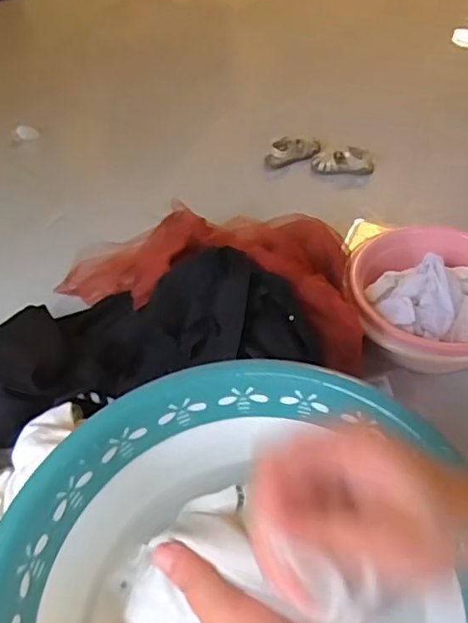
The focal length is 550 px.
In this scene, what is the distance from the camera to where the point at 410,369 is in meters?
0.906

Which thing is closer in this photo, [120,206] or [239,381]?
[239,381]

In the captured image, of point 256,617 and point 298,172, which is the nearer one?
point 256,617

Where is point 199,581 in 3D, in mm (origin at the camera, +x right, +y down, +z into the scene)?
(-16, 130, 266)

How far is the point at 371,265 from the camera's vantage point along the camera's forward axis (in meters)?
1.015

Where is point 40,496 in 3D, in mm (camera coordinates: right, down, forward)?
(-150, 144, 440)

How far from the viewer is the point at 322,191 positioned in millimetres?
1439

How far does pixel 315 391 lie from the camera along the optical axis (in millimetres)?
493

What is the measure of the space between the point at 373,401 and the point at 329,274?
1.517 ft

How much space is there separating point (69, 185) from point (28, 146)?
0.151 metres

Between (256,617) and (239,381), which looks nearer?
(256,617)

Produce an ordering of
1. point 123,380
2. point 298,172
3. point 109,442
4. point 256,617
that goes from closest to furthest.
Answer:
point 256,617 → point 109,442 → point 123,380 → point 298,172

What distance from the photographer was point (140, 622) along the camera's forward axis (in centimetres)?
29.6

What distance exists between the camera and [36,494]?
1.437ft

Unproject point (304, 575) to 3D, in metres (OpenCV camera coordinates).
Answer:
(0.029, 0.106, 0.219)

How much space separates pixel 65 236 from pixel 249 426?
4.104ft

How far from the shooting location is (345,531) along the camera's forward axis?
210 millimetres

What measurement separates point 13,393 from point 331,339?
1.581 ft

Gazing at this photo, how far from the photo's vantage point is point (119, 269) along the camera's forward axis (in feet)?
3.593

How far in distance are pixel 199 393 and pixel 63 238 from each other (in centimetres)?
126.8

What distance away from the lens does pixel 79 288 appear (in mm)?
1117

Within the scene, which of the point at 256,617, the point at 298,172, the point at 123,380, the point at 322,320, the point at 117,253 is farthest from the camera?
the point at 298,172
